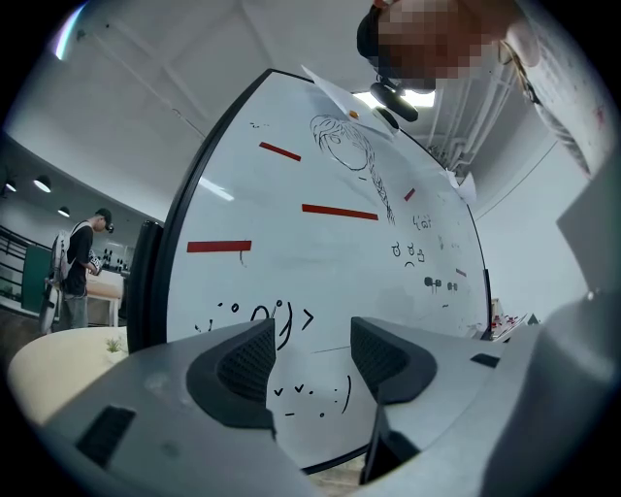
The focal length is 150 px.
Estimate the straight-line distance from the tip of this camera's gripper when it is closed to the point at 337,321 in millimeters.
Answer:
57

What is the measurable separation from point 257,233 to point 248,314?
82mm

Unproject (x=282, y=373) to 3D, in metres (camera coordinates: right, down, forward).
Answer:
(-0.029, 0.125, 0.119)

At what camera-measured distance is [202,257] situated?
121mm

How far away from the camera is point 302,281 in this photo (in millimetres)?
152

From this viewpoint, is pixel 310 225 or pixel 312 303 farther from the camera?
pixel 310 225

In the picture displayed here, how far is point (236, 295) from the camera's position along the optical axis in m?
0.125

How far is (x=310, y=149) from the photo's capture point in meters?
0.211

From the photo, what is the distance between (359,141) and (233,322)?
392 mm

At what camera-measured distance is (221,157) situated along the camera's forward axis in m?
0.152

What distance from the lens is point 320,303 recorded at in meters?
0.153

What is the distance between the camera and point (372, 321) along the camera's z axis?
8.2cm

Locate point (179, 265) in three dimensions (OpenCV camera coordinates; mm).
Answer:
(-125, 16, 110)

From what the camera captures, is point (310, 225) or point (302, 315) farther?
point (310, 225)

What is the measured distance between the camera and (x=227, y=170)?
0.496 ft

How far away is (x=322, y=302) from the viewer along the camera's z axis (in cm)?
15.4

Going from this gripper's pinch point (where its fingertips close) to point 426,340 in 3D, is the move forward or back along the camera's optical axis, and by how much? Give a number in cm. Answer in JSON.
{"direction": "back", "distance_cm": 5.7}

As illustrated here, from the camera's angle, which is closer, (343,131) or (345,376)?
(345,376)

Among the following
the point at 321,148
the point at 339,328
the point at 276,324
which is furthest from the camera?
the point at 321,148

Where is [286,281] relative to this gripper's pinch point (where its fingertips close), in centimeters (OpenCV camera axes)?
(-3.4, -2.0, 3.6)

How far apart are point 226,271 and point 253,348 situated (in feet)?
0.282

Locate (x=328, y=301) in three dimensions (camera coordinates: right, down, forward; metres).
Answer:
(0.018, 0.059, 0.157)

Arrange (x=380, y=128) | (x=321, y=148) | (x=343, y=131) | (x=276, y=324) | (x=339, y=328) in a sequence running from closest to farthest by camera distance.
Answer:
(x=276, y=324), (x=339, y=328), (x=321, y=148), (x=343, y=131), (x=380, y=128)

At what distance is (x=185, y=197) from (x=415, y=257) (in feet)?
1.168

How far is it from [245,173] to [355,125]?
1.057ft

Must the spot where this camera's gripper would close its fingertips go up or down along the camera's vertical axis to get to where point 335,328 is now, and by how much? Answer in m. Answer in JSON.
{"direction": "down", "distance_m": 0.037}

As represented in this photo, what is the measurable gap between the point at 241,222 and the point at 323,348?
16.1 cm
